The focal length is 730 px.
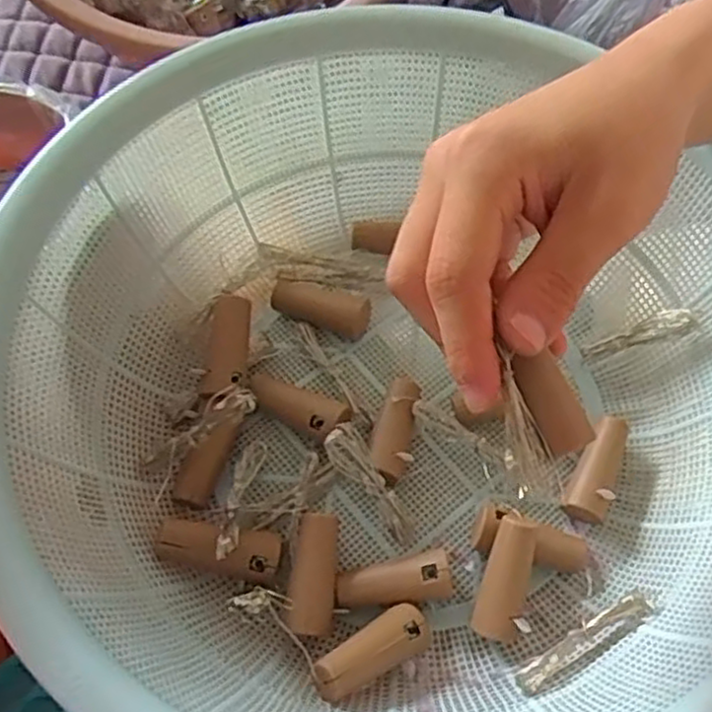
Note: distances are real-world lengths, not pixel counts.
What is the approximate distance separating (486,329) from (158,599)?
178 mm

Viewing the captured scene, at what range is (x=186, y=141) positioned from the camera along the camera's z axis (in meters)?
0.348

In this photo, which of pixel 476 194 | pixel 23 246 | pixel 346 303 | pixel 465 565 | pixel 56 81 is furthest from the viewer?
pixel 56 81

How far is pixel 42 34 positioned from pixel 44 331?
414 mm

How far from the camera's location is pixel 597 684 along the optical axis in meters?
0.263

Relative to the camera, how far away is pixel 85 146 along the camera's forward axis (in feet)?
1.025

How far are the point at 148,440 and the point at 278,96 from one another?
0.573 feet

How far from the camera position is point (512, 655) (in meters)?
0.299

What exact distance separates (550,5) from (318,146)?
0.299 metres

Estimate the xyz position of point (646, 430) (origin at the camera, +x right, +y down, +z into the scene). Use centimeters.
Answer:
(14.7, 3.8, 35.6)

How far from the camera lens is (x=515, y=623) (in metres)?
0.300

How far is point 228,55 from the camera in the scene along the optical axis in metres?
0.337

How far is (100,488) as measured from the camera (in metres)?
0.310

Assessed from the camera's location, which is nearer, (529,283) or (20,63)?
(529,283)

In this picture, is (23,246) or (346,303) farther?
(346,303)

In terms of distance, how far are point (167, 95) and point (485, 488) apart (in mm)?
230

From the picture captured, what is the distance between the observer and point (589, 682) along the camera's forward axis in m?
0.269

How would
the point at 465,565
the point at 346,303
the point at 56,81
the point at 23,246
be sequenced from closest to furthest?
the point at 23,246 < the point at 465,565 < the point at 346,303 < the point at 56,81

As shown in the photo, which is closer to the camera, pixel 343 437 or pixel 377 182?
pixel 343 437

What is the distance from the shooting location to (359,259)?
39.5 cm

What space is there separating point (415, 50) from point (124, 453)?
0.759 feet

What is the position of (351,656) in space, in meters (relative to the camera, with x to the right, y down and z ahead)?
(-0.001, 0.118, 0.284)

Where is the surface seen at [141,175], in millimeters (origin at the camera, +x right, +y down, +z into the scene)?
(-94, -80, 339)
